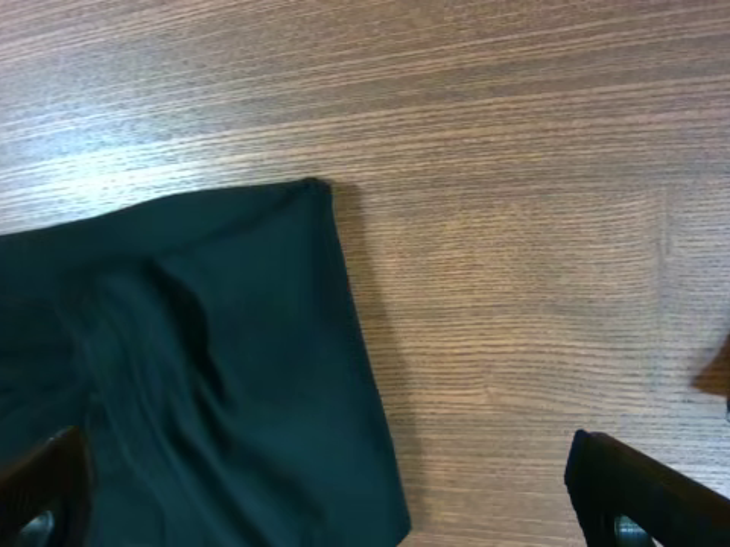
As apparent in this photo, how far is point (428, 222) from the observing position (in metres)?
0.235

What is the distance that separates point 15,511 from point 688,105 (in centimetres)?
25.6

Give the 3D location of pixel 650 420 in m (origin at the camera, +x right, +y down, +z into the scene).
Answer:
(0.131, 0.068, 0.233)

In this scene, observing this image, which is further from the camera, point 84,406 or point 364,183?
point 84,406

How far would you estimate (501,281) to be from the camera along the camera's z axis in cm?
23.4

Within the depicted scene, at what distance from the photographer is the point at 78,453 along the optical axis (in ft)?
0.279

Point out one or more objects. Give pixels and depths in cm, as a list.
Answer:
- black shirt [196,350]: 25.4 cm

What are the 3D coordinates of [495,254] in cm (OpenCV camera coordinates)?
(6.0, -0.9, 23.3)

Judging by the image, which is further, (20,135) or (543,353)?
(20,135)

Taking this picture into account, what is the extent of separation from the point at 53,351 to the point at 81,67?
15.6 centimetres

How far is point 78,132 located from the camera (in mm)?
258

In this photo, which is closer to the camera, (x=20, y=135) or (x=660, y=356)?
(x=660, y=356)

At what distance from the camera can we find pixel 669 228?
21.9 cm

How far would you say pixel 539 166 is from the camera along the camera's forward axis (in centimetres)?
22.4

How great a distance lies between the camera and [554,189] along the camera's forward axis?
0.224 meters

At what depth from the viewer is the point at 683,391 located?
0.229 metres

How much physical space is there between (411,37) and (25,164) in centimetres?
22.1
